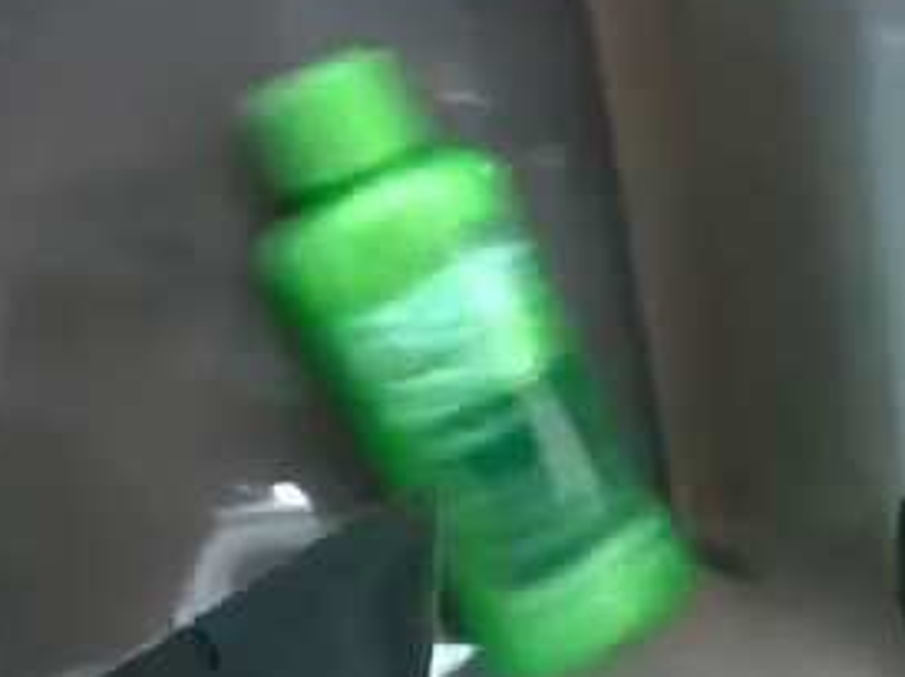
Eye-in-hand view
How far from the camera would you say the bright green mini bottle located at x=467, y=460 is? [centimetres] 16 centimetres
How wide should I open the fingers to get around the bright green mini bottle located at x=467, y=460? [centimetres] 3 centimetres
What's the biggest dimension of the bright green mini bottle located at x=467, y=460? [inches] 4 inches
